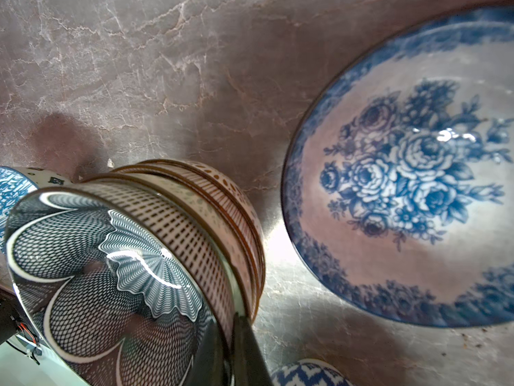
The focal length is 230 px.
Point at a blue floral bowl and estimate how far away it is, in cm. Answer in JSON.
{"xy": [420, 184], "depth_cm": 13.1}
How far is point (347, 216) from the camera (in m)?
0.143
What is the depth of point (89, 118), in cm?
21.1
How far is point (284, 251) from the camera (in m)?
0.185
